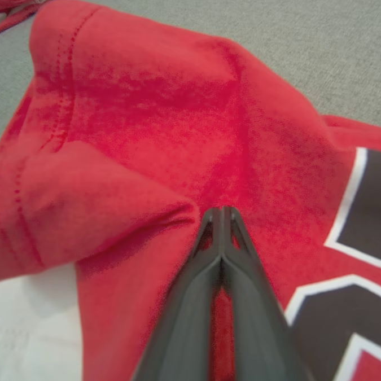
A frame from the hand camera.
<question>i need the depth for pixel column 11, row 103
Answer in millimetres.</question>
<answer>217mm</answer>
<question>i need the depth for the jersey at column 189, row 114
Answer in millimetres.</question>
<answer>122mm</answer>
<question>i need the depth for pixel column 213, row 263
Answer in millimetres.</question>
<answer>76mm</answer>
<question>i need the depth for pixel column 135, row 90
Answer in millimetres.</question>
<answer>120mm</answer>
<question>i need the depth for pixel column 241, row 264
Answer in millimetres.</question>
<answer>74mm</answer>
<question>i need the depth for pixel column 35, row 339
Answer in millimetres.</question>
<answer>97mm</answer>
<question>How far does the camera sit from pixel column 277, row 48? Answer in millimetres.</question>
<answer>181mm</answer>
